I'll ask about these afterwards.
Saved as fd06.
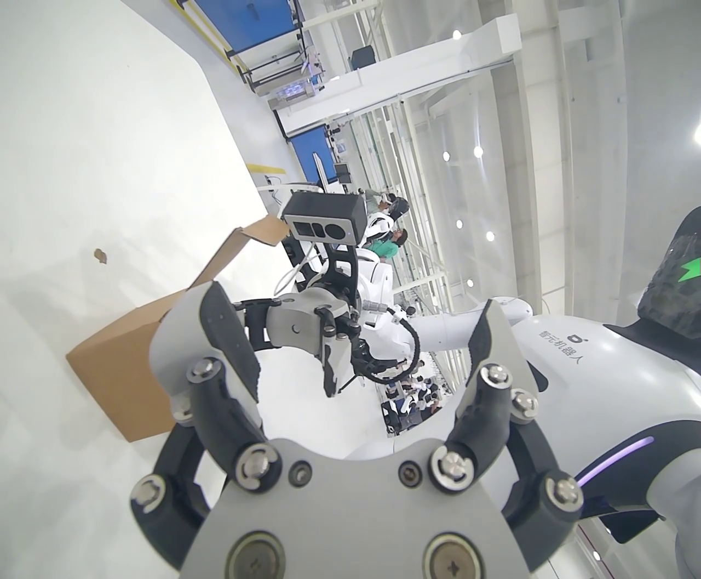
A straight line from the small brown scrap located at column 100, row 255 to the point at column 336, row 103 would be 18.1 feet long.
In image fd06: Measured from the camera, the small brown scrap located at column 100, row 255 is 0.7 feet away.
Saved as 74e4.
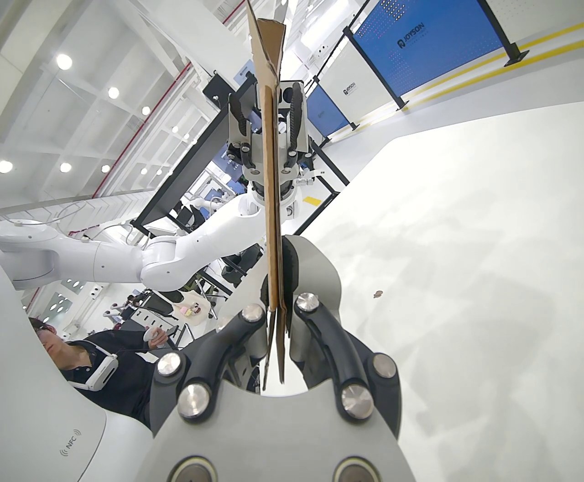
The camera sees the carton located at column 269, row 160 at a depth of 0.3 feet.
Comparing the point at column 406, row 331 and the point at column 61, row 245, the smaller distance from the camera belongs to the point at column 406, row 331.
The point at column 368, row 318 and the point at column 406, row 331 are 0.2 feet apart.
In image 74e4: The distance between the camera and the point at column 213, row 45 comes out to 10.1 feet.
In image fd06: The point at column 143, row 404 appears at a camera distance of 0.6 feet.
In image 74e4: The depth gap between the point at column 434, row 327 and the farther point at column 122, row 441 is 0.4 feet.
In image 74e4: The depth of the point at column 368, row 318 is 0.9 feet.
